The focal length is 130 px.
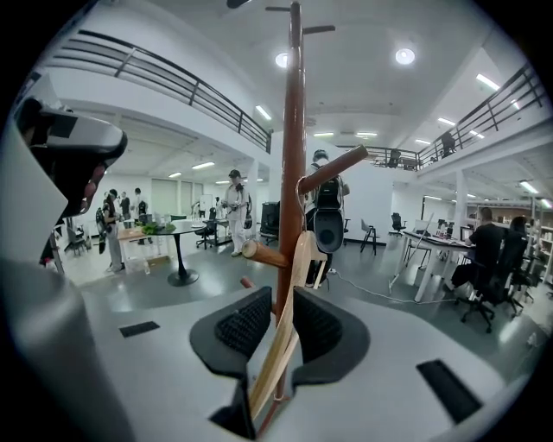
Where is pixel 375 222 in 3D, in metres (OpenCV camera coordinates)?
(3.042, -0.021, 3.660)

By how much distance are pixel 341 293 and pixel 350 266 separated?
0.949 m

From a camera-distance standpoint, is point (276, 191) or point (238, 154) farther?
point (276, 191)

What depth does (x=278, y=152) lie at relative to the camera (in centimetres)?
448.0

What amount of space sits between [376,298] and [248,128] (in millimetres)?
4925

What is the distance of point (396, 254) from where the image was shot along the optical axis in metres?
2.795

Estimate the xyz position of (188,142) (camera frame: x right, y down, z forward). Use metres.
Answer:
(-2.320, -2.056, 2.609)

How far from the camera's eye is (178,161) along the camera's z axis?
147.72 inches

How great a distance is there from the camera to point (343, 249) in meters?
3.319

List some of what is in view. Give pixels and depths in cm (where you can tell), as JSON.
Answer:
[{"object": "pole", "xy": [293, 148], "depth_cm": 15.9}, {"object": "hanger", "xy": [298, 259]}]

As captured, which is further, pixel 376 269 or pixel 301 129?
pixel 376 269

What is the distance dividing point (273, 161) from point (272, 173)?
0.469m

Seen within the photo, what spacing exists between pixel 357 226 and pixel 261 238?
309.1cm

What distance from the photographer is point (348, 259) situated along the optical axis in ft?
8.570

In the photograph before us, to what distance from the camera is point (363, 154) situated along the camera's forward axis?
5.00 inches

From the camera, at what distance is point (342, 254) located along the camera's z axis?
2.928 meters

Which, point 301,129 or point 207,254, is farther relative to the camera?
point 207,254

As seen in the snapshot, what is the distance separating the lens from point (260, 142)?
4148 mm
